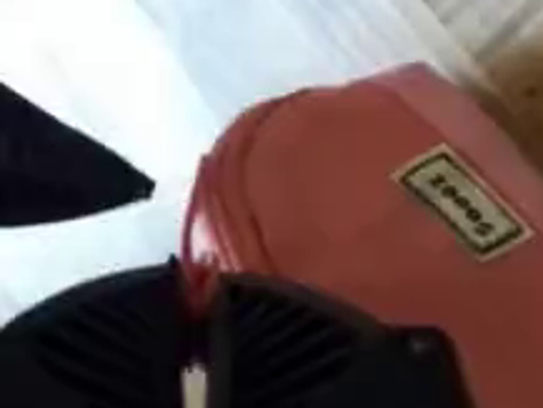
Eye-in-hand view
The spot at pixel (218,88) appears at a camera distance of 37 cm.
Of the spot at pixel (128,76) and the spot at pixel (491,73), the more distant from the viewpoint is the spot at pixel (128,76).
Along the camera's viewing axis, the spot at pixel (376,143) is 25 cm out.
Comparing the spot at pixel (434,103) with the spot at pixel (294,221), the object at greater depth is the spot at pixel (434,103).
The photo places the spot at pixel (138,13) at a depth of 39 cm.
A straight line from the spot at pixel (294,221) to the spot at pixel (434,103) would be 6 cm long.
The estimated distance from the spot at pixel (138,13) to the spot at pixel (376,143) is 17 cm.
